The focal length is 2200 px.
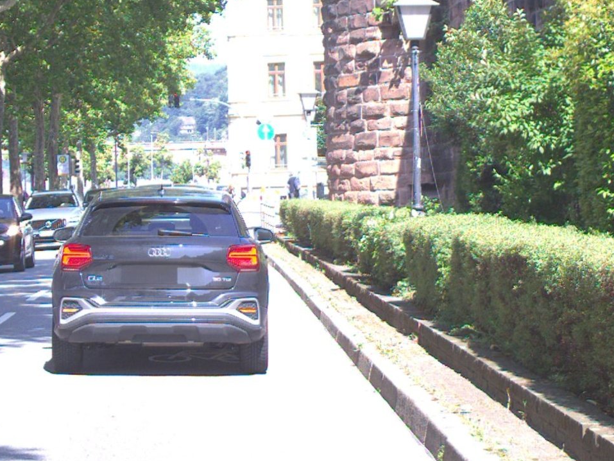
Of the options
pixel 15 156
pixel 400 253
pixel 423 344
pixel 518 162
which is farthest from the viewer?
pixel 15 156

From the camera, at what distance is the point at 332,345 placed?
20875 millimetres

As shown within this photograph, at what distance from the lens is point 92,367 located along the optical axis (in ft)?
57.4

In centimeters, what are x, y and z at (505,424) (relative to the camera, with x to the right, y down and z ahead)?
(112, 109, 1252)

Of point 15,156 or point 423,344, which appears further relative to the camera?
point 15,156

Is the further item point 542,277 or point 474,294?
point 474,294

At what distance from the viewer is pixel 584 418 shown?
444 inches

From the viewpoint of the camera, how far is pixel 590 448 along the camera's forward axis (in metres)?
11.0

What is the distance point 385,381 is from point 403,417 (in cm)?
252

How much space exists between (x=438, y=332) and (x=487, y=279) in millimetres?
2108

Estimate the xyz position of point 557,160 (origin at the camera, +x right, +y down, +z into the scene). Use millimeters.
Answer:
(4174, -1155, 36841)

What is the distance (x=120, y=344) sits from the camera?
58.6 feet

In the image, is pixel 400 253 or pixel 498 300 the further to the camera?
pixel 400 253

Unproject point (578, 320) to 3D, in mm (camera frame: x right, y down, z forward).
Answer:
(1560, 517, 12734)

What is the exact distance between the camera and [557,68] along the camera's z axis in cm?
3708

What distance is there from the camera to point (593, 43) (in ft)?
98.7

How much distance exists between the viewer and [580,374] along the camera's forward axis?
13.3 metres

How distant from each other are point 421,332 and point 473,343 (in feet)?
12.8

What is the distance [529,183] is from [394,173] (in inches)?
905

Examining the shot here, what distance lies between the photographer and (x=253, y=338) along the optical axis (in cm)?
1714

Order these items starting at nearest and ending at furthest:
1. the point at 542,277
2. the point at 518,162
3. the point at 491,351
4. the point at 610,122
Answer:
the point at 542,277
the point at 491,351
the point at 610,122
the point at 518,162

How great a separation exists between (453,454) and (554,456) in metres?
1.40

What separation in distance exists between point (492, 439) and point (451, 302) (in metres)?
7.21
